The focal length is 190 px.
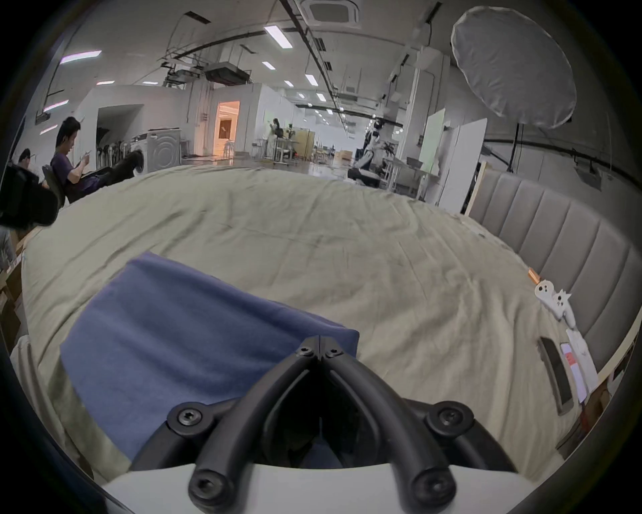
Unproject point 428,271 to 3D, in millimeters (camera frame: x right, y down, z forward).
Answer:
(187, 25, 298)

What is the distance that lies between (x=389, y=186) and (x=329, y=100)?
4783 millimetres

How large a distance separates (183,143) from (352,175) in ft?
21.170

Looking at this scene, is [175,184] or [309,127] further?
[309,127]

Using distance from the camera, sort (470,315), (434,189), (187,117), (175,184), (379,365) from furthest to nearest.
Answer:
(187,117) > (434,189) > (175,184) > (470,315) > (379,365)

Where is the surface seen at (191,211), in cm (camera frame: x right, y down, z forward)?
(-27.3, -9.5, 33.2)

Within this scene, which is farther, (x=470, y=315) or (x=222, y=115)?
(x=222, y=115)

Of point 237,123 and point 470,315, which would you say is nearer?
point 470,315

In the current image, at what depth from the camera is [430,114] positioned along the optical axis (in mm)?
3975

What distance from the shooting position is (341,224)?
402 millimetres

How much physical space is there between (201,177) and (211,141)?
7299mm

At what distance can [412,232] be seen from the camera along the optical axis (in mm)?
449

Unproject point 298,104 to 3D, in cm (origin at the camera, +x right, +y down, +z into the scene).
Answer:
(-89.4, -597.6, 581.7)

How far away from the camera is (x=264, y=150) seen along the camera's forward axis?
5.548 meters

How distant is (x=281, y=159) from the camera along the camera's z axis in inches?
204.97

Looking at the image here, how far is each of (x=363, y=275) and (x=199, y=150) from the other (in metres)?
8.069

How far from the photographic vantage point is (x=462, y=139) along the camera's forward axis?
2135mm

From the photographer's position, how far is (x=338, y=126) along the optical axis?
19.457 ft

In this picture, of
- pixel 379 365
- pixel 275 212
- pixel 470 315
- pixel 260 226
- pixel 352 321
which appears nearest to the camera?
pixel 379 365

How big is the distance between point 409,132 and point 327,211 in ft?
19.349

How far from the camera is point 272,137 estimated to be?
5338 mm

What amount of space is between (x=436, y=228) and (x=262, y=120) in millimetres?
7401

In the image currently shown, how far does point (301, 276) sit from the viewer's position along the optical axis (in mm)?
234
